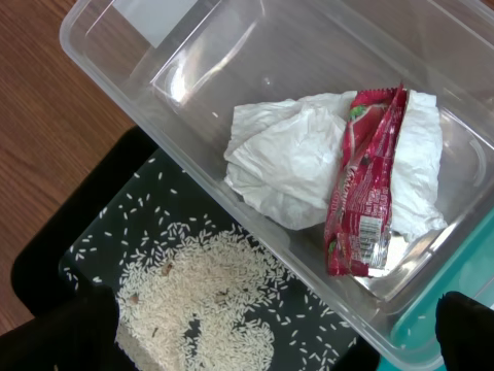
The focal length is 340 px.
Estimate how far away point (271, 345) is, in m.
0.287
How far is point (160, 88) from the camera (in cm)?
31.2
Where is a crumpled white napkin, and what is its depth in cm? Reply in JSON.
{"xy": [278, 155], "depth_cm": 23.6}
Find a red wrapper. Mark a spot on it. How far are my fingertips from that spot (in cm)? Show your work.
Where the fingertips would meet: at (275, 304), depth ≈ 9.5 cm
Red wrapper: at (360, 196), depth ≈ 23.7 cm
Forward = object depth − fingertip depth = 23.7 − 9.5 = 14.2 cm
Right of the fingertips ≈ 5.9 cm
Down from the fingertips ≈ -2.7 cm
Distance = √(forward² + right² + down²) = √(14.2² + 5.9² + (-2.7)²) = 15.6 cm
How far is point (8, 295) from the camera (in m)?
0.326
